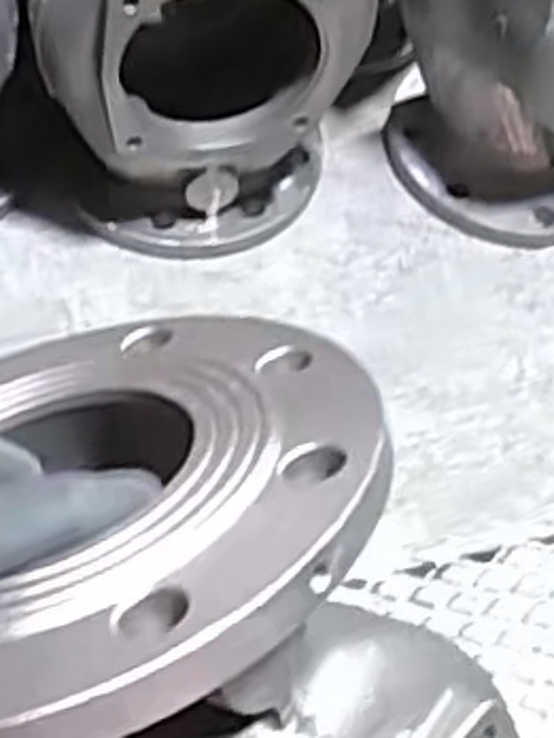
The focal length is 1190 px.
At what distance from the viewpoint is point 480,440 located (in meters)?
0.82

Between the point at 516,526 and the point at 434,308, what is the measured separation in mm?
197

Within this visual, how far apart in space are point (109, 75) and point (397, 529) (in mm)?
344

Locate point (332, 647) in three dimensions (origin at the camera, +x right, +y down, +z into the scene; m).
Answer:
(0.018, 0.091, 0.392)

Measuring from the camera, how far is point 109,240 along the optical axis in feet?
2.92

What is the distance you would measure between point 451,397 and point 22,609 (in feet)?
1.84

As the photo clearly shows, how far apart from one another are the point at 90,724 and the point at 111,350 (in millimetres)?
185

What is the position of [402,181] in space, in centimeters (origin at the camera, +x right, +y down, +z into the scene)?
(9.9, -14.9, 94.1)

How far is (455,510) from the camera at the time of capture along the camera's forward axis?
2.576 ft

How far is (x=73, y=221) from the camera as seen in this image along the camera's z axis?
904 millimetres

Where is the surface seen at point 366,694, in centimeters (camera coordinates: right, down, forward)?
(2.9, 10.5, 38.8)

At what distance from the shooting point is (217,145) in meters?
0.80

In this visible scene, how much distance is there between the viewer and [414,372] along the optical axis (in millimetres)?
852

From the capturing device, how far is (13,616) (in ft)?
1.03

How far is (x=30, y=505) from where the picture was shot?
33.2 centimetres

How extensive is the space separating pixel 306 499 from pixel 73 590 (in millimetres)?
67

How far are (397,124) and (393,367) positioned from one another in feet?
0.76

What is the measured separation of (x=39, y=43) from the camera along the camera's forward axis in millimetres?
739
